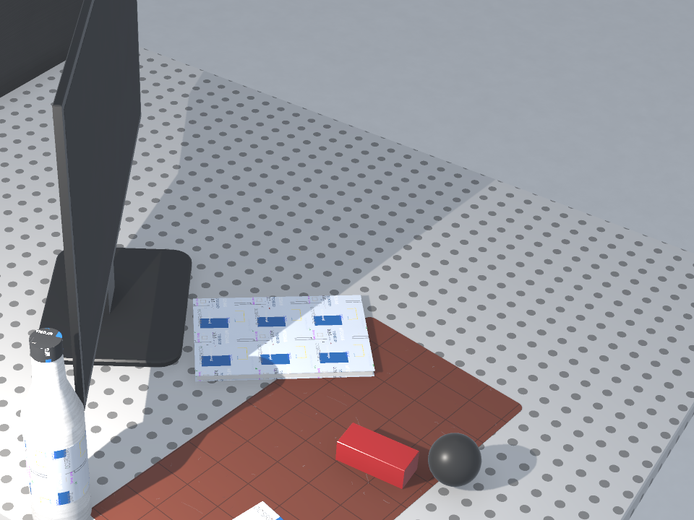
Question: Of the book @ column 280, row 338 and the monitor @ column 96, row 208, which one is farther from the camera?
Answer: The book.

Question: How much distance separates the camera from point column 678, row 37? Measure in metres.
Answer: 4.39 m.

Question: Is the camera more than 1.2 m away from point column 420, row 406?
Answer: Yes.

Question: Compute the depth of the bottle @ column 54, row 435 in camera coordinates. Measure in metres.
Answer: 1.29 m.

